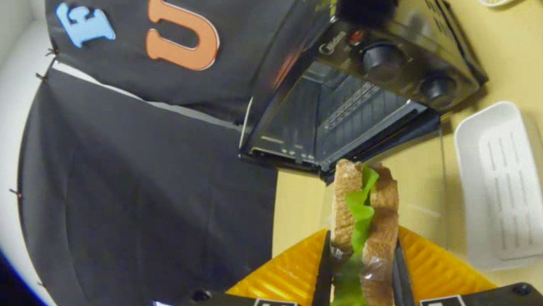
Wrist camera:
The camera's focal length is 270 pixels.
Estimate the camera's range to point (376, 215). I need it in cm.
12.0
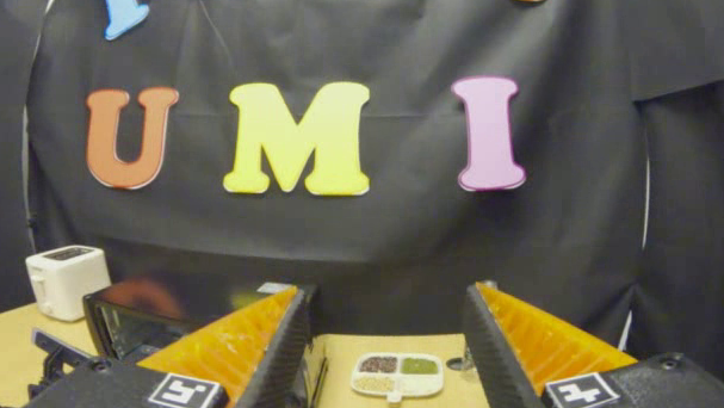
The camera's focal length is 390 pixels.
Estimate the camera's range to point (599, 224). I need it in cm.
88.6
